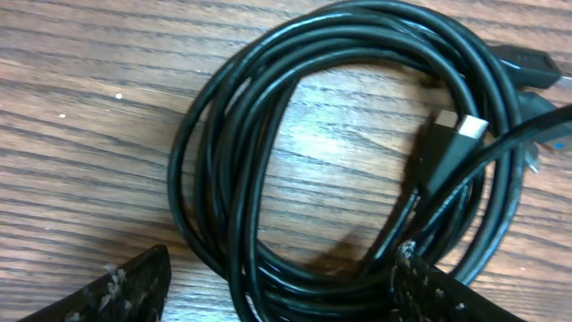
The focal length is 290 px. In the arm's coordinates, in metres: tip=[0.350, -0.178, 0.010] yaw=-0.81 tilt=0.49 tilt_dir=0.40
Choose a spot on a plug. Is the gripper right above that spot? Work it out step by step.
Plug: pixel (531, 67)
Going straight down, the gripper lands at: (277, 250)
Error right in the picture ≈ 0.106 m
Error up in the picture ≈ 0.073 m
Picture right, in the arm's axes = (cos(yaw), sin(yaw)) = (cos(-0.81), sin(-0.81)) = (0.689, -0.724)
Picture up, in the arm's axes = (-sin(yaw), cos(yaw)) = (0.724, 0.689)
Move = error right · picture right + error up · picture up = 0.106 · (0.689, -0.724) + 0.073 · (0.724, 0.689) = (0.126, -0.026) m
New position = tip + move = (0.350, -0.178) + (0.126, -0.026) = (0.476, -0.204) m
Distance to move = √(0.126² + (-0.026)²) = 0.129 m
Lined up (within 0.02 m)? 0.129 ≥ 0.02, so no
